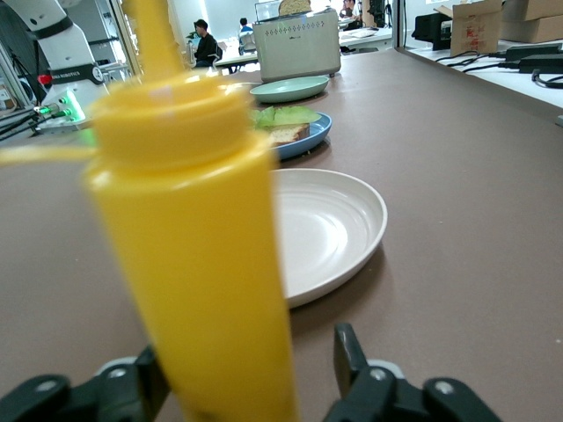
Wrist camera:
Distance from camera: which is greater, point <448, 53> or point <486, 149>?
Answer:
point <448, 53>
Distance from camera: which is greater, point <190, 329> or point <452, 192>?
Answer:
point <452, 192>
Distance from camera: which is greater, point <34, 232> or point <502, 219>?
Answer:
point <34, 232>
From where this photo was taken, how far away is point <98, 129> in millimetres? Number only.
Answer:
78
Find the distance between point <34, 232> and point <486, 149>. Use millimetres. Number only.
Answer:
527
